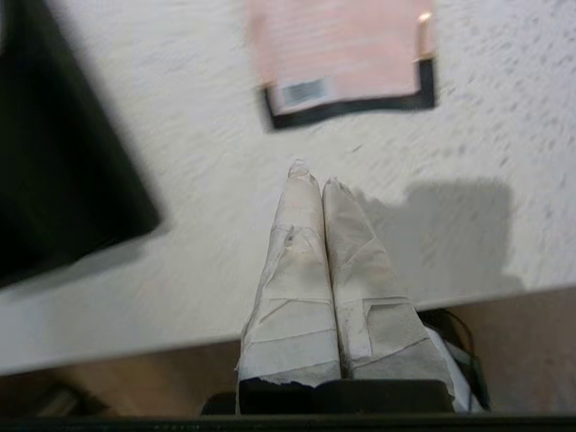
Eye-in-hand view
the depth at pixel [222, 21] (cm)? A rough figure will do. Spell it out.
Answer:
nineteen centimetres
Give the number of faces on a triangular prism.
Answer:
five
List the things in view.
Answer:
taped gripper fingers, pink packet, dark object, white table
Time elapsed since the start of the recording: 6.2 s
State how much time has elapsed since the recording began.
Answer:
6.2 s
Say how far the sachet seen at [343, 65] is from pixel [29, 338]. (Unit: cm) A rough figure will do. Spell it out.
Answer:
thirty-five centimetres
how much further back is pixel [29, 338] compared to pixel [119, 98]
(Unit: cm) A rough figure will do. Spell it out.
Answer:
twelve centimetres
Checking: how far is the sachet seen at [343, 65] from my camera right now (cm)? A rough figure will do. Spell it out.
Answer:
eighteen centimetres
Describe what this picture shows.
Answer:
A gripper with two fingers wrapped in whitish tape points over a white speckled table, with a pink packet with a dark edge ahead and a dark object on the left.
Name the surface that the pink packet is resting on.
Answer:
a white speckled tabletop
